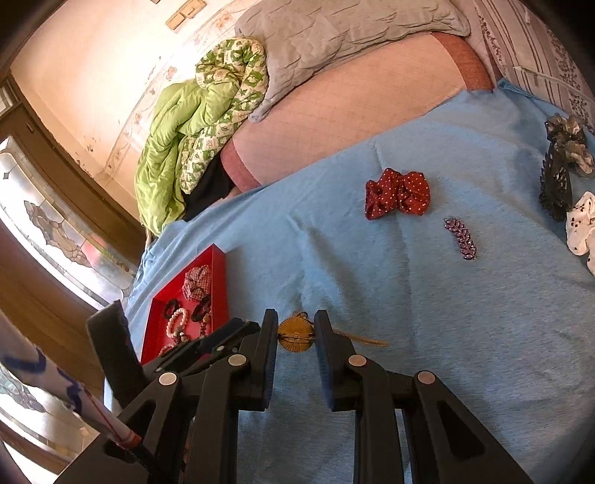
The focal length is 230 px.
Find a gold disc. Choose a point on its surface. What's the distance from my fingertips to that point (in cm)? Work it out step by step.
Where the fingertips would meet: at (295, 320), depth ~ 12.9 cm
Gold disc: at (296, 331), depth ~ 11.7 cm
Forward = object depth - fingertip depth = 11.7 - 12.9 = -1.2 cm
Right of the fingertips ~ 0.0 cm
Down from the fingertips ~ 0.3 cm
Distance = sqrt(forward**2 + right**2 + down**2) = sqrt((-1.2)**2 + 0.0**2 + 0.3**2) = 1.2 cm
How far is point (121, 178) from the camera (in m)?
1.01
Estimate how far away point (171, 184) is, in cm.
71.2
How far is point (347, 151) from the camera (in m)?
0.46
